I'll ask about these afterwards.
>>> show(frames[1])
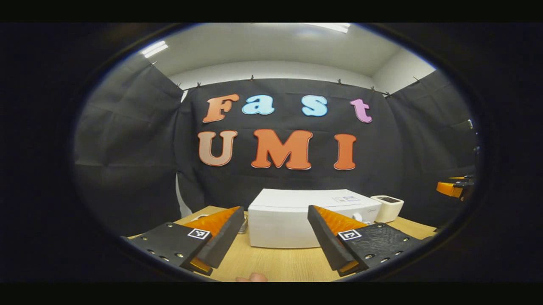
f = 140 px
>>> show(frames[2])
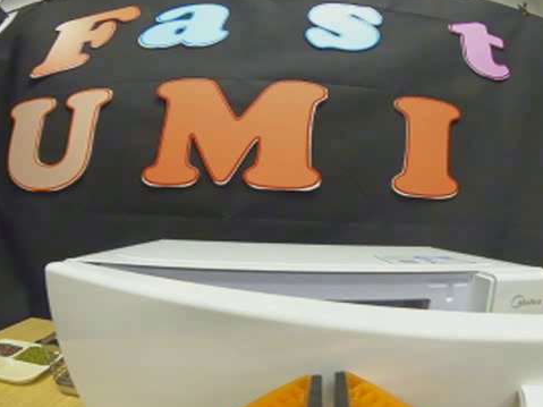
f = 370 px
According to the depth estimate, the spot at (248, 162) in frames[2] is 72.7 cm from the camera.
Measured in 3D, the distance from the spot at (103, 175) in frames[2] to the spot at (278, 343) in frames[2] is 70.2 cm.
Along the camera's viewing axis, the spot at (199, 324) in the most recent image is 17.7 cm out.
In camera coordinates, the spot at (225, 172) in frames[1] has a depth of 84.5 cm.
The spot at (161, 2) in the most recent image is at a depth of 81.2 cm.
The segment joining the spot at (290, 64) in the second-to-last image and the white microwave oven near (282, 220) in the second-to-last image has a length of 131.9 cm.
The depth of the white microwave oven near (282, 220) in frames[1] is 33.6 cm.
